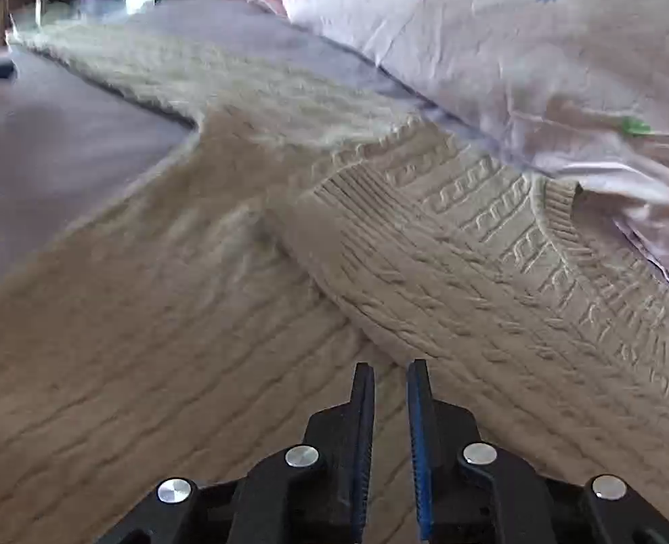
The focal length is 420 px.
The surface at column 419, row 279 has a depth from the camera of 8 inches.
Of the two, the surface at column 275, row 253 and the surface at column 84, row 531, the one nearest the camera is the surface at column 84, row 531.
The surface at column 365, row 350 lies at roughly 7 inches from the camera.
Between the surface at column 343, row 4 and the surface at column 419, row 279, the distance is 13 inches.
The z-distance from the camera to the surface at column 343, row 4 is 14 inches.
